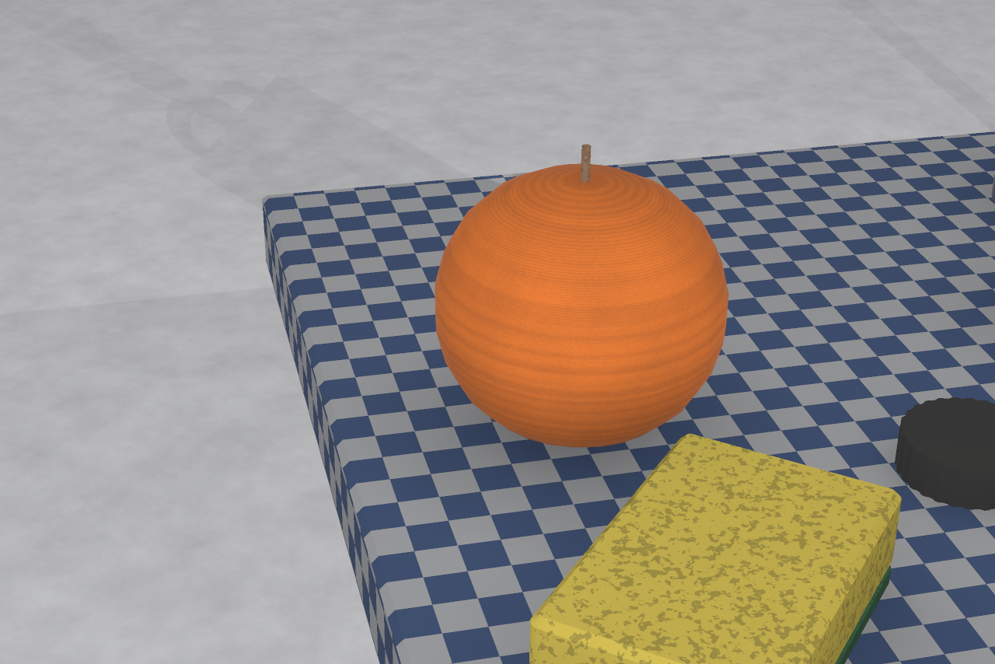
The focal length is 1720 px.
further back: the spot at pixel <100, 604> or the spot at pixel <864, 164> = spot at pixel <100, 604>
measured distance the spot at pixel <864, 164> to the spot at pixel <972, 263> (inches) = 3.6
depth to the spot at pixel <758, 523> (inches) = 16.2
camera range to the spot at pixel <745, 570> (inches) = 15.5
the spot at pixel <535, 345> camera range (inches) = 17.7
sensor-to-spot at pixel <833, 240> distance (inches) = 24.2
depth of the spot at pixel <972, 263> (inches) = 23.6
